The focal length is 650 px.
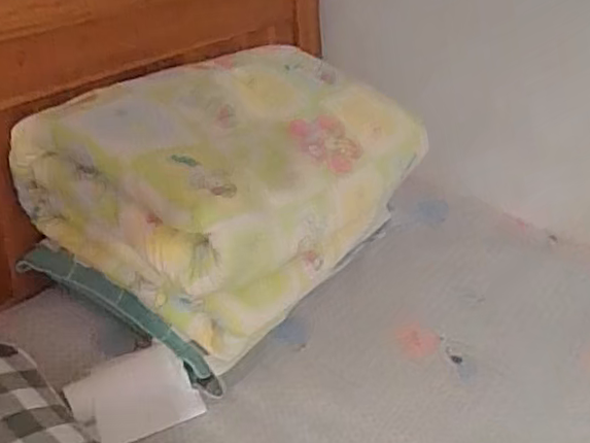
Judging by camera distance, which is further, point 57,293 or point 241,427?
point 57,293

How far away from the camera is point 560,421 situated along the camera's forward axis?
3.593 feet

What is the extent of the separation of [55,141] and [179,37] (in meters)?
0.493

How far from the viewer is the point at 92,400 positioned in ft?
3.091

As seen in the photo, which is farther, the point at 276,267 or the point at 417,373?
the point at 417,373

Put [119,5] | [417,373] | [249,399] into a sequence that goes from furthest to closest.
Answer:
[119,5]
[417,373]
[249,399]

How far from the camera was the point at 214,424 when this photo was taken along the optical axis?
0.962m

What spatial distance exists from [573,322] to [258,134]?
72.5cm

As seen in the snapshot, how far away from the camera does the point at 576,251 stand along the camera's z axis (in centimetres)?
187.7

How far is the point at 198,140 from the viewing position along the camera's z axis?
3.308 ft

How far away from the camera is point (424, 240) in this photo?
4.900 feet

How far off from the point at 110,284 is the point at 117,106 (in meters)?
0.296

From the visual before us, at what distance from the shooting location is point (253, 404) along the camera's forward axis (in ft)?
3.302

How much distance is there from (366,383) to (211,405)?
0.267 meters

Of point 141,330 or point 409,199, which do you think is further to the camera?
point 409,199

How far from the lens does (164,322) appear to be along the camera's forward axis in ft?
3.347

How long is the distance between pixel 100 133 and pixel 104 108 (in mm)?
83

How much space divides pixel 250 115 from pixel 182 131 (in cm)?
18.7

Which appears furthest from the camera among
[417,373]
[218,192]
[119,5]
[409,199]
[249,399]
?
[409,199]

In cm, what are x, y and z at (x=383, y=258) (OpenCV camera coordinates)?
(19.0, 8.1, 142.9)

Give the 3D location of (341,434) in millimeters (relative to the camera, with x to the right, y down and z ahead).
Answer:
(69, 323, 979)

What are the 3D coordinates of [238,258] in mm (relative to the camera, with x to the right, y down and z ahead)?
(-81, 52, 907)

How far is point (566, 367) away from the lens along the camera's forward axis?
47.58 inches
